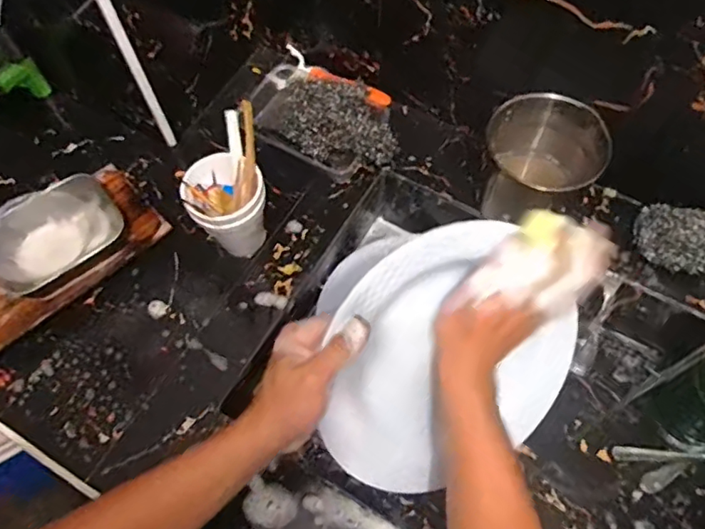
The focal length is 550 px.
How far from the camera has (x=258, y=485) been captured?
0.521 metres

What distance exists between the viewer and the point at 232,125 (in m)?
0.537

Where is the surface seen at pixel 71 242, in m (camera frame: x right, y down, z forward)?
(-0.314, -0.025, 0.627)

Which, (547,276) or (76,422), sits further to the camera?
(76,422)

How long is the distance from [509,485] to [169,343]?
0.367 m

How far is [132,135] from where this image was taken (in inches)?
28.37

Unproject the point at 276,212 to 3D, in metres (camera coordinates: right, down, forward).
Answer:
(-0.090, -0.062, 0.665)

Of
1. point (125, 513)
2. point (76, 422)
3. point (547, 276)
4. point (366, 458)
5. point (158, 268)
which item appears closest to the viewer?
point (125, 513)

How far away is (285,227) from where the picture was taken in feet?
2.142

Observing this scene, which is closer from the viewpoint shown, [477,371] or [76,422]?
[477,371]

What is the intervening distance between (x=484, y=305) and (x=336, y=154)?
12.33 inches

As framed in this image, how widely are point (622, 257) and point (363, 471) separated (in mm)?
373

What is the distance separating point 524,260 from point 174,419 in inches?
14.51

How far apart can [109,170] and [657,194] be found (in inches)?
25.71

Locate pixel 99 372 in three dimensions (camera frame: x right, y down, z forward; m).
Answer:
(-0.259, 0.111, 0.576)

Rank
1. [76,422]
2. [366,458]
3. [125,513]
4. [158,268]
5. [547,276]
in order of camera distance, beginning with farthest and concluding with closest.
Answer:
[158,268], [76,422], [366,458], [547,276], [125,513]

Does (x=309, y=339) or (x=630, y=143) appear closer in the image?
(x=309, y=339)

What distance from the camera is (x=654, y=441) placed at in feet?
2.054

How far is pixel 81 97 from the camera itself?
0.700 meters

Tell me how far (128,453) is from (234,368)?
125 millimetres

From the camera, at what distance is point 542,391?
52.5 cm

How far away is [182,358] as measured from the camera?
58.5 cm

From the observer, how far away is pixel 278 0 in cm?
73.5
